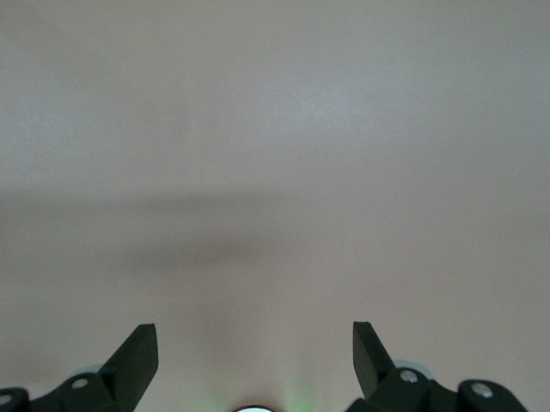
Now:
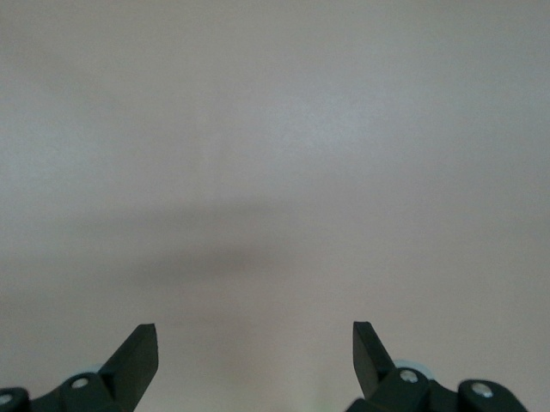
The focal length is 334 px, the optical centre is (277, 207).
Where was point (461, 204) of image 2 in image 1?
[449, 183]
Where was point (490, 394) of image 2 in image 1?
on the gripper
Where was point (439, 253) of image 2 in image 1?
[425, 231]
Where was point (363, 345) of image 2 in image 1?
on the gripper
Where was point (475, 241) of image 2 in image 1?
[461, 220]
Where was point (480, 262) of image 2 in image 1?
[465, 240]
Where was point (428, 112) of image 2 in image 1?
[420, 88]
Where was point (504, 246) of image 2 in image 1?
[488, 226]
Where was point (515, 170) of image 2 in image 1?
[503, 150]
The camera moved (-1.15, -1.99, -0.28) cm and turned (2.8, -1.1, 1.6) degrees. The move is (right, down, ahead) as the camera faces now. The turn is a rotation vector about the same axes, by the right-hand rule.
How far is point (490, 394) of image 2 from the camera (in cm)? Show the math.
Match in image 1: it moves with the camera, so can't triangulate
Estimated depth ≈ 9.2 cm
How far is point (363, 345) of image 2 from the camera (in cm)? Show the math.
Match in image 1: it moves with the camera, so can't triangulate
Estimated depth ≈ 12.8 cm
